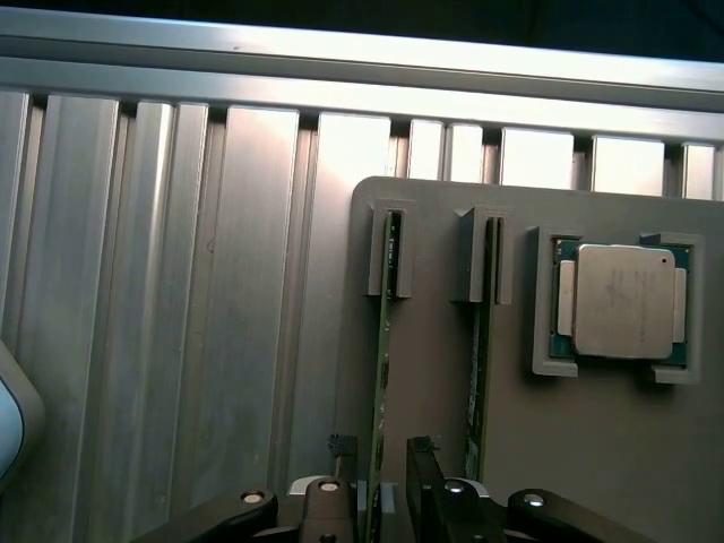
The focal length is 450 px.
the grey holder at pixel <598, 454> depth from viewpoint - 18 cm
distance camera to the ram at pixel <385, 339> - 16 cm
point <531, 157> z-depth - 19 cm
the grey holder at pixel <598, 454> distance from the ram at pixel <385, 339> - 10 cm
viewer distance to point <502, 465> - 18 cm
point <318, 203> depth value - 19 cm
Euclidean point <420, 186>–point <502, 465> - 12 cm
